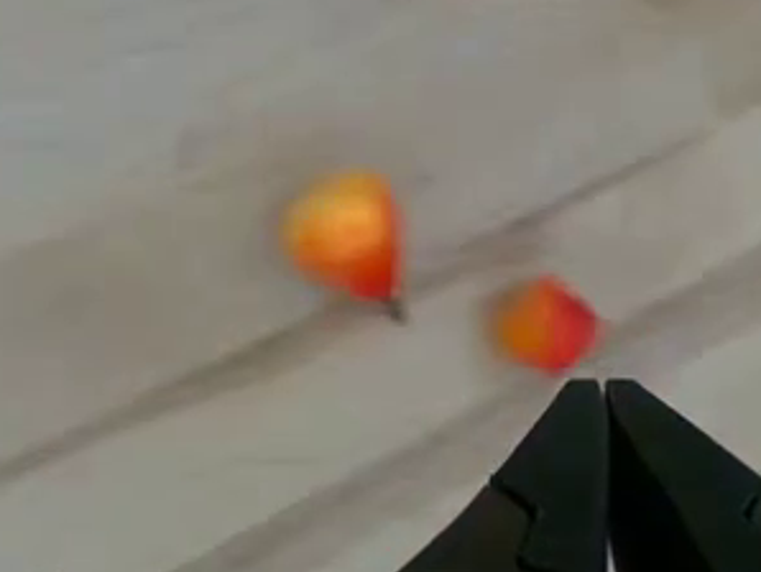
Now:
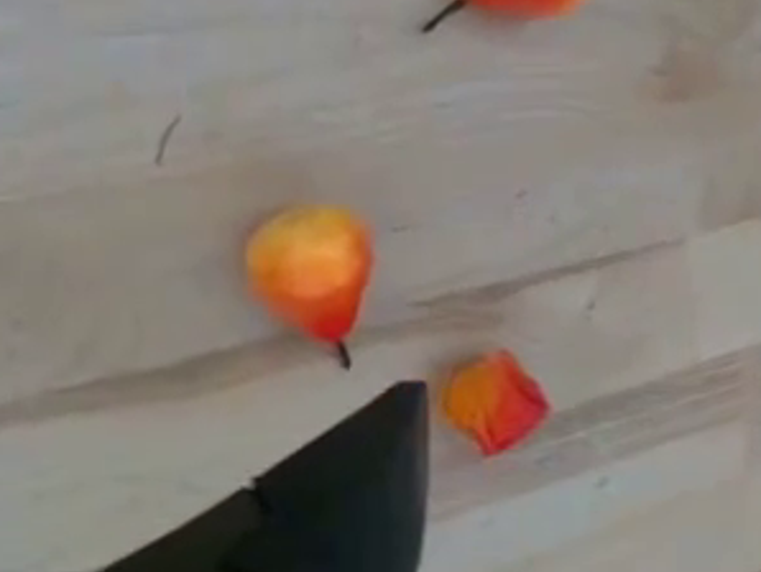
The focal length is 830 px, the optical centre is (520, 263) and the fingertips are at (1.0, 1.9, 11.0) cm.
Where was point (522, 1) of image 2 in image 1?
out of view
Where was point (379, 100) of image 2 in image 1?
[374, 64]
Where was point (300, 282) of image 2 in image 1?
[337, 250]
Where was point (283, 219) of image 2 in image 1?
[310, 195]
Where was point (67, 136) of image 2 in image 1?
[96, 162]
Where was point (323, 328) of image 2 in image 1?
[369, 288]
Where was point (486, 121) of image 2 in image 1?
[481, 61]
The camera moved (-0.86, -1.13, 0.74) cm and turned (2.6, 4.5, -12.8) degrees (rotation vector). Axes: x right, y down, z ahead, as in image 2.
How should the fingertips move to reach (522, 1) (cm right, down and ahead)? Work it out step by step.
In image 1: out of view, so can't triangulate
Depth by eye ≈ 22.6 cm
Right of the camera = (x - centre x) · depth / focal length = (522 - 520) · 22.6 / 830 = 0.1 cm
Down from the camera = (y - centre y) · depth / focal length = (1 - 263) · 22.6 / 830 = -7.1 cm
From the fingertips = (right, down, depth) - fingertips = (0.1, -7.1, 22.6) - (1.0, 1.9, 11.0) = (-0.9, -9.0, 11.6) cm
Would the fingertips close on that exact spot? no
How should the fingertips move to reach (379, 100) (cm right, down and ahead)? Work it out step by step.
In image 1: (374, 64)
Lens distortion: small
Without the rotation = (374, 64) rotated by (-2.6, -4.5, 12.8) degrees = (352, 66)
Shift in y = 66 - 100 = -34 px
Pixels from centre = 66 - 263 = -197 px
Depth = (focal length · move down - pixels from centre · move ahead) / shift = (830 · (-1.13) - (-197) · 0.74) / (-34) = (-937.9 - (-145.78)) / (-34) = -792.12 / (-34) = 23.3 cm
Right of the camera = (x - centre x) · depth / focal length = (379 - 520) · 23.3 / 830 = -4.0 cm
Down from the camera = (y - centre y) · depth / focal length = (100 - 263) · 23.3 / 830 = -4.6 cm
From the fingertips = (right, down, depth) - fingertips = (-4.0, -4.6, 23.3) - (1.0, 1.9, 11.0) = (-5.0, -6.5, 12.3) cm
Would the fingertips close on that exact spot? no
